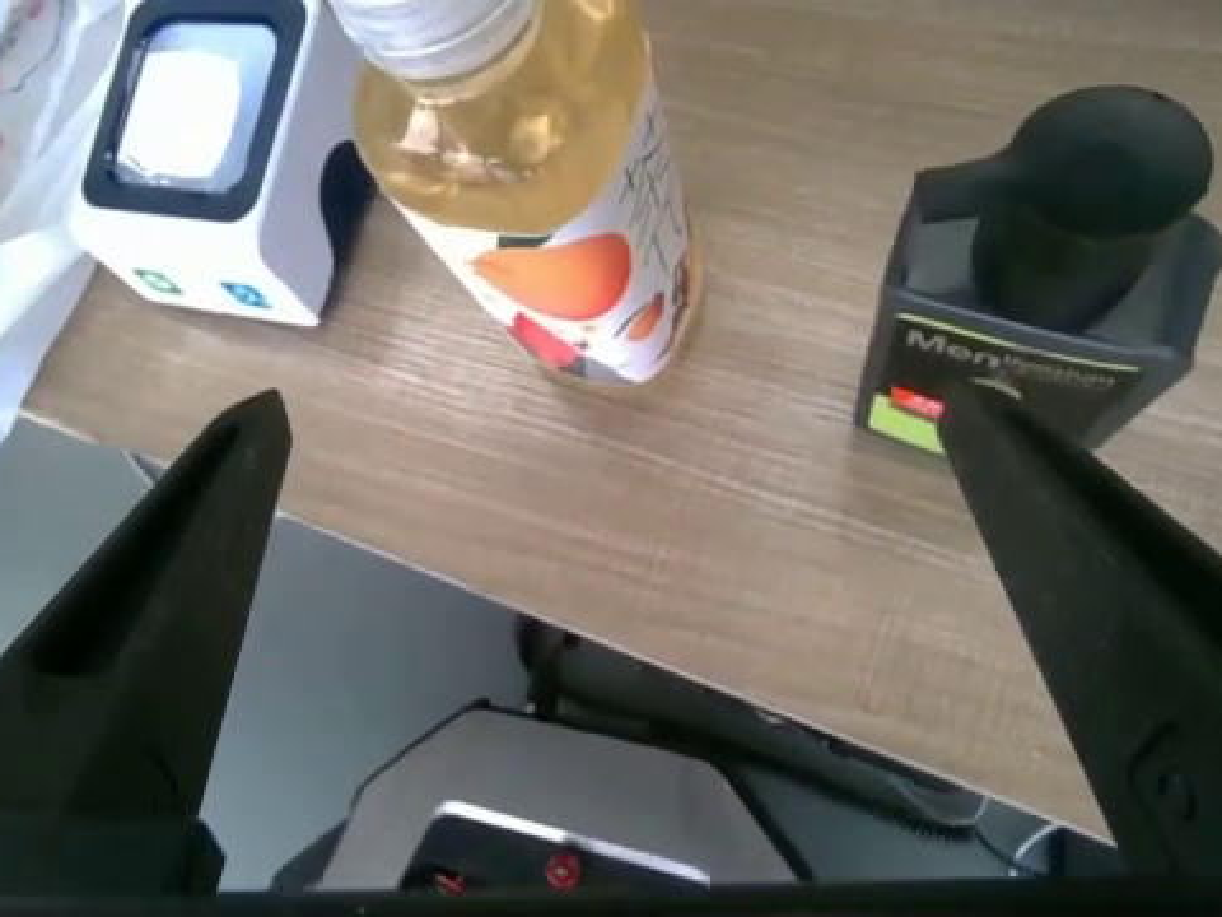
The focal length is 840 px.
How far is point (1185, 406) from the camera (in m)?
0.26
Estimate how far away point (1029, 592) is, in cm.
9.7
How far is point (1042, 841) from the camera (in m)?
0.86
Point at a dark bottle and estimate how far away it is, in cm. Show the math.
Location: (1045, 268)
Edges: (1004, 154), (1160, 256)
Apparent span = √((1160 − 1004)² + (256 − 154)²) = 186 px
Real span ≈ 3.2 cm
Distance from the camera = focal length × real span / apparent span = 840 × 3.2 / 186 = 14.5 cm
